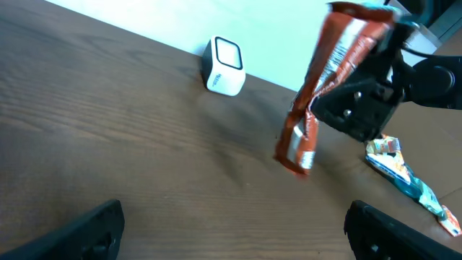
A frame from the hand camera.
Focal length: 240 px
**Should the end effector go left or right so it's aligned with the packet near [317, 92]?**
For the packet near [317, 92], it's right.

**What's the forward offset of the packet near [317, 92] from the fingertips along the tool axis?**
About 5.6 in.

